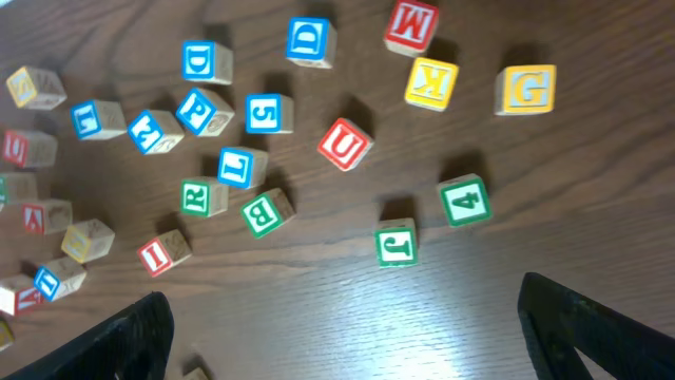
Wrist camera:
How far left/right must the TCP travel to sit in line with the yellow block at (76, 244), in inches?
Left 10.3 in
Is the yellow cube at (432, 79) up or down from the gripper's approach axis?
Up
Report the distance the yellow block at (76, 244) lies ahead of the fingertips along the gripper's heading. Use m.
0.214 m
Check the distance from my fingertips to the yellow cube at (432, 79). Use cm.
19.3 cm
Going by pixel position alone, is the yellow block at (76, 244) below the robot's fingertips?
No
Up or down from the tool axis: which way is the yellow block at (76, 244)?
Down
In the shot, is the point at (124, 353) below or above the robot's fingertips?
Below
